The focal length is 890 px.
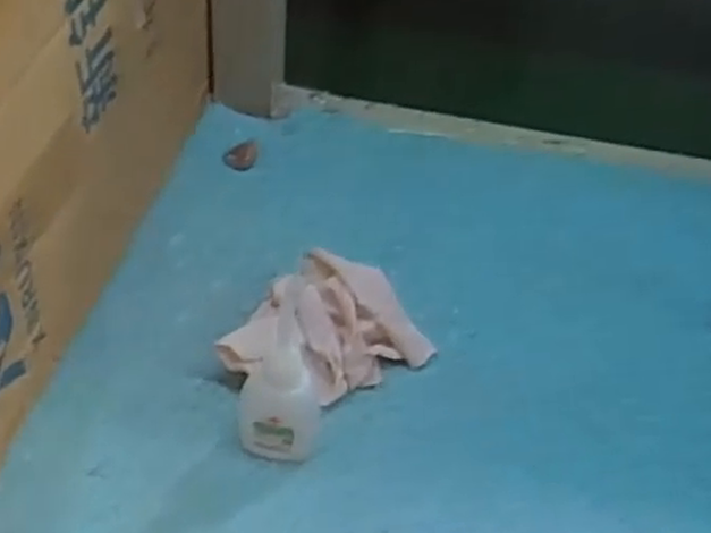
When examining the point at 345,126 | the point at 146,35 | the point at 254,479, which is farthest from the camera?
the point at 345,126

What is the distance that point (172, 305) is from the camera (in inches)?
17.82

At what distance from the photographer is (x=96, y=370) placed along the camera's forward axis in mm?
416

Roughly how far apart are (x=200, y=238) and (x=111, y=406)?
0.120m

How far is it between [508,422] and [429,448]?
0.042 m

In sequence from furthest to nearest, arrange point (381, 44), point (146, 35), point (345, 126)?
point (381, 44) → point (345, 126) → point (146, 35)

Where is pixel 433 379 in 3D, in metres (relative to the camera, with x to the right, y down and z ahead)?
(0.037, 0.054, 0.436)

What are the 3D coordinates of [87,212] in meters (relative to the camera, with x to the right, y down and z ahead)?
(-0.128, -0.026, 0.412)

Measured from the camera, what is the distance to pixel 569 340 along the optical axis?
18.39 inches

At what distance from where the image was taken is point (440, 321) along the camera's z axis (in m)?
0.470

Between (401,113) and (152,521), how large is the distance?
0.326m

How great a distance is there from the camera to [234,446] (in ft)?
1.310

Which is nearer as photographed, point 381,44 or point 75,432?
point 75,432

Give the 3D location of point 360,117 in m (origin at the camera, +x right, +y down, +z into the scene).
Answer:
(0.002, -0.099, 0.583)

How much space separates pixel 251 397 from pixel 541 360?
0.155 m

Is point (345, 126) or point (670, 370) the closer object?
point (670, 370)

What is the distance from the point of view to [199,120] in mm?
557

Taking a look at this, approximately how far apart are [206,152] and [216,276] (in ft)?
0.333

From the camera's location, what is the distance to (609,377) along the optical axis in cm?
45.2

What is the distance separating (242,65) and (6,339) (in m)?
0.261

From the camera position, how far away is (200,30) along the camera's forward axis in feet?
1.724

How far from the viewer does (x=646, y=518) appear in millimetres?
399

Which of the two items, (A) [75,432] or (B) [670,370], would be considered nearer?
(A) [75,432]
